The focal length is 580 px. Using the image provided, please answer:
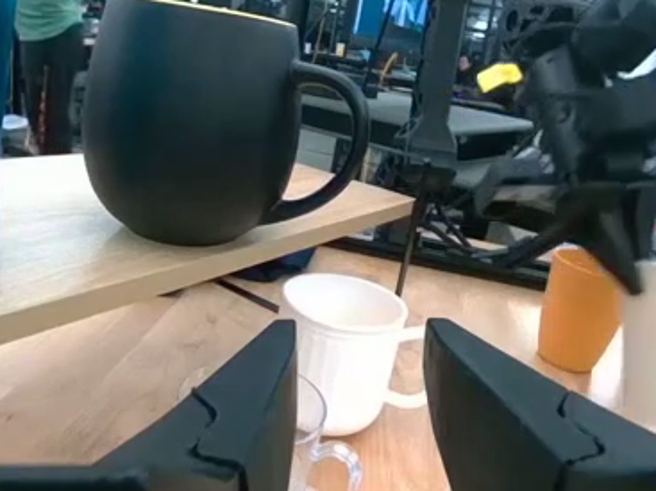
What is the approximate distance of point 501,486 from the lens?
7.5 cm

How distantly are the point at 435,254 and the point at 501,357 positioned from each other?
2.359 ft

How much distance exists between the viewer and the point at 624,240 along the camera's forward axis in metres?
0.407

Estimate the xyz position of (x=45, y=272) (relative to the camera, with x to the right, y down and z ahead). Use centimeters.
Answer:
(-11.3, 1.1, 22.7)

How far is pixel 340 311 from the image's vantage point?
42.2cm

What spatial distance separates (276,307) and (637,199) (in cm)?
33.2

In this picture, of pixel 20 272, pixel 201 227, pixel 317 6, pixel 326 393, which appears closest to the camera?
pixel 20 272

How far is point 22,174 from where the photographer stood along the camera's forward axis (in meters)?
0.343

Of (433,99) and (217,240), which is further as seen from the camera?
(433,99)

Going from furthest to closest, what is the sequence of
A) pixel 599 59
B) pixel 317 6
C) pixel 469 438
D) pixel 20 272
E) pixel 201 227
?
pixel 317 6
pixel 599 59
pixel 201 227
pixel 20 272
pixel 469 438

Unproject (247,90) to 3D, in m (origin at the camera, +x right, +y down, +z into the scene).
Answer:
(-0.034, -0.065, 0.242)

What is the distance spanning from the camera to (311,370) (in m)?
0.371

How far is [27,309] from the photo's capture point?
0.651 ft

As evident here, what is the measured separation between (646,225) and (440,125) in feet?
1.163

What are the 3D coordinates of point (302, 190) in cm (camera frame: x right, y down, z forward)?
(-1.9, -4.1, 42.7)

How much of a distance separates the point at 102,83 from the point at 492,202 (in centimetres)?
29.4

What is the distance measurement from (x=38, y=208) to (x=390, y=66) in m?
1.012

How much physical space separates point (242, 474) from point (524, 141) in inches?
56.71

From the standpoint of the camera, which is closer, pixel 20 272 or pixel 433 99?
pixel 20 272

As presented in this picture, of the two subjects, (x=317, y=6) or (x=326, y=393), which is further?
(x=317, y=6)

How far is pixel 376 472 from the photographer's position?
37.3 centimetres

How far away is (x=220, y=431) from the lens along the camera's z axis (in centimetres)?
6.4

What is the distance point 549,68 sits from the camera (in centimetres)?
46.0
